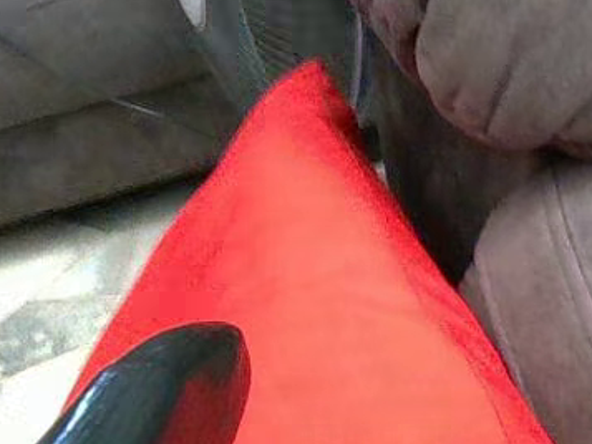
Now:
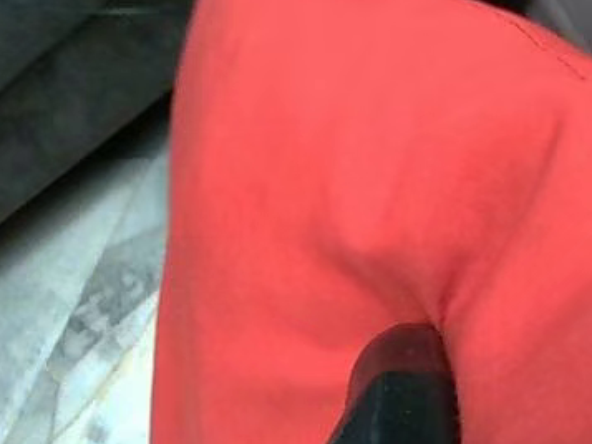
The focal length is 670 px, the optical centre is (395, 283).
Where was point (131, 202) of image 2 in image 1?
[72, 267]
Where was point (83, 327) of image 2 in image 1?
out of view
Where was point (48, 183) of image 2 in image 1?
[0, 223]
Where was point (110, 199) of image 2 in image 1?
[50, 256]
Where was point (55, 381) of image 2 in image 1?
out of view
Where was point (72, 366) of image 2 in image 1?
out of view
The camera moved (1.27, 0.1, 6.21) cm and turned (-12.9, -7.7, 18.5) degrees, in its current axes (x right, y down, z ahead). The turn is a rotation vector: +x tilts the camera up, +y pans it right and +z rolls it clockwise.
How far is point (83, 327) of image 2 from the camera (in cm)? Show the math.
Match in image 1: out of view, so can't triangulate
Estimated depth: about 81.6 cm
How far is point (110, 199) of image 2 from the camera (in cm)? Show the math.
Match in image 1: (50, 256)
Lens distortion: small
Corrected for the turn = (50, 256) rotated by (12.9, 7.7, -18.5) degrees = (137, 204)
Disparity in x = 137 - 110 = 27 px
Pixels from centre = 137 - 395 = -258 px
Depth = (focal length * move right - pixels from centre * move ahead) / disparity = (670 * 1.27 - (-258) * 6.21) / 27 = (850.9 - (-1602.18)) / 27 = 2453.08 / 27 = 90.9 cm
